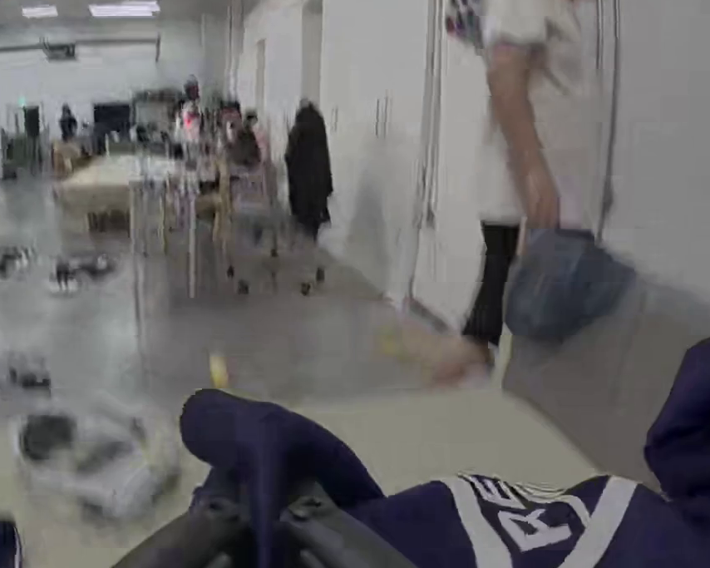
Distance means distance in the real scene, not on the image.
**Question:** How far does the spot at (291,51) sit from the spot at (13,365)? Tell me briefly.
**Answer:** Estimated: 433 centimetres.

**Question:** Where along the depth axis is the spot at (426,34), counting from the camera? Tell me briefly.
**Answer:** It's about 244 centimetres away.

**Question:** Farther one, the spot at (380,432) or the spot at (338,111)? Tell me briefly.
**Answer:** The spot at (338,111) is deeper.

